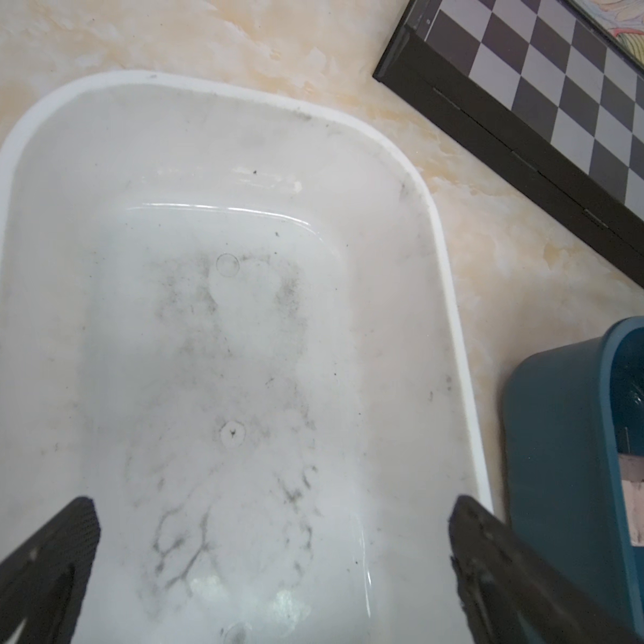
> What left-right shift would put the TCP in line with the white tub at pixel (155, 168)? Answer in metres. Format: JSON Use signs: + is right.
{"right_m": -0.056}
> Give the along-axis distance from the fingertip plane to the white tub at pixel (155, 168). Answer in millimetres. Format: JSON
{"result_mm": 117}
